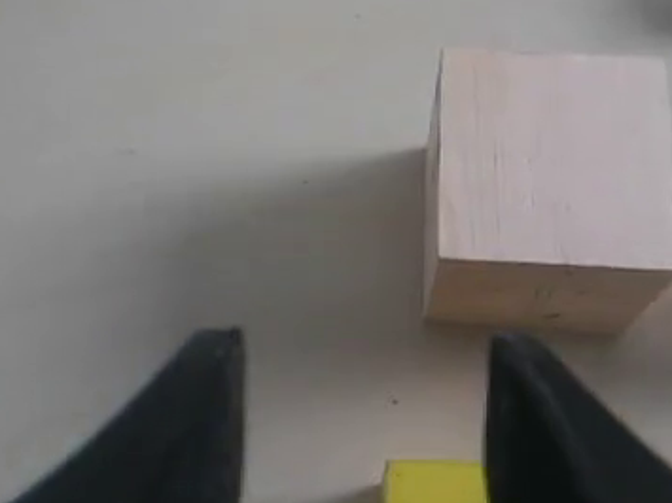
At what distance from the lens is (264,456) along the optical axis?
1.152ft

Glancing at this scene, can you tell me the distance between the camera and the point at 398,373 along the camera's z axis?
0.36 m

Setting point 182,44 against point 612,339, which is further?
point 182,44

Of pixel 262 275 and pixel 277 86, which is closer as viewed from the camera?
pixel 262 275

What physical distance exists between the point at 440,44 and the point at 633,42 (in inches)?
3.48

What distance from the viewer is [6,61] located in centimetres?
41.5

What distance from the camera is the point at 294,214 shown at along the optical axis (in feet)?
1.27

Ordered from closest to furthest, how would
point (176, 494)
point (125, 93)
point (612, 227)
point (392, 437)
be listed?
point (176, 494) → point (612, 227) → point (392, 437) → point (125, 93)

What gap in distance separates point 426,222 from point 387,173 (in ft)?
0.12

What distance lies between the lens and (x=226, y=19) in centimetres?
42.3

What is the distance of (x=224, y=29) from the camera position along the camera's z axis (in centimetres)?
42.0

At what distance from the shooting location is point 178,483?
0.288 feet

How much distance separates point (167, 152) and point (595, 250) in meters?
0.19

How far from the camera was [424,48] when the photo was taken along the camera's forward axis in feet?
1.36

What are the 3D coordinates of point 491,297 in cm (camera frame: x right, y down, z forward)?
(5.5, 1.6, 33.2)

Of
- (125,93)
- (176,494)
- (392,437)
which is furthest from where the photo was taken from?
(125,93)

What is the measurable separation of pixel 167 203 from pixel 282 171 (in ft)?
0.16

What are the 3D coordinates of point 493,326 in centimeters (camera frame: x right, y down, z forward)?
(6.1, 2.9, 36.7)

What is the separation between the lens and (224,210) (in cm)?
38.7

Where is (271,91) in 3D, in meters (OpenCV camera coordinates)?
(-0.029, -0.071, 0.408)

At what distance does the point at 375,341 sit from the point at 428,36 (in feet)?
0.48

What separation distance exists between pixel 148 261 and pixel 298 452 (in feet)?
0.32
